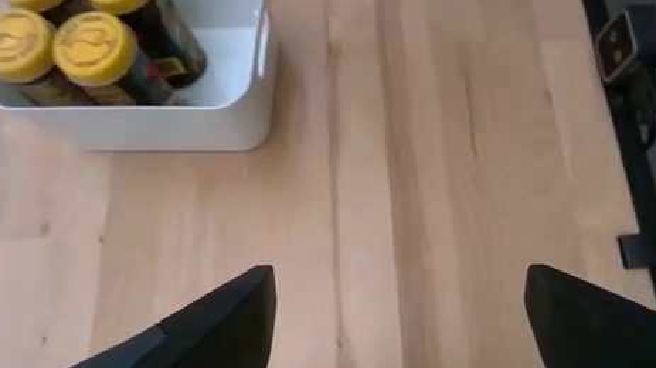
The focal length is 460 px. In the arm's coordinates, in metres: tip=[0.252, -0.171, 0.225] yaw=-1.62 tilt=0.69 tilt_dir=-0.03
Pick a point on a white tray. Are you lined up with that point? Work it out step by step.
White tray: pixel (220, 123)
Going straight down, the gripper lands at: (378, 348)
Error right in the image ≈ -0.112 m
Error up in the image ≈ 0.152 m
Image right, in the arm's axes = (cos(yaw), sin(yaw)) = (cos(-1.62), sin(-1.62)) = (-0.049, -0.999)
Image up, in the arm's axes = (-sin(yaw), cos(yaw)) = (0.999, -0.049)
Move = error right · image right + error up · image up = -0.112 · (-0.049, -0.999) + 0.152 · (0.999, -0.049) = (0.157, 0.104) m
New position = tip + move = (0.252, -0.171) + (0.157, 0.104) = (0.409, -0.067) m
Distance to move = √(0.157² + 0.104²) = 0.188 m
Lined up (within 0.02 m)? 0.188 ≥ 0.02, so no
